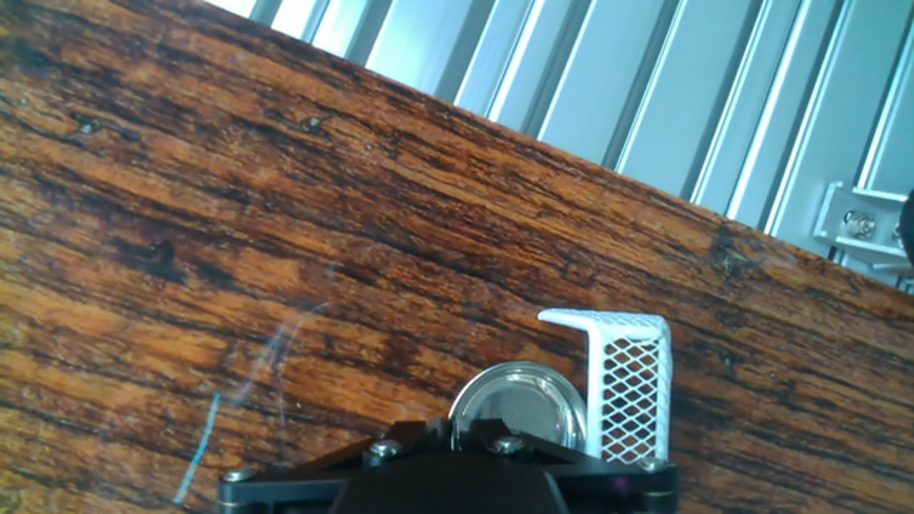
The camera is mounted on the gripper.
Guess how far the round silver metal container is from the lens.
approx. 260 mm
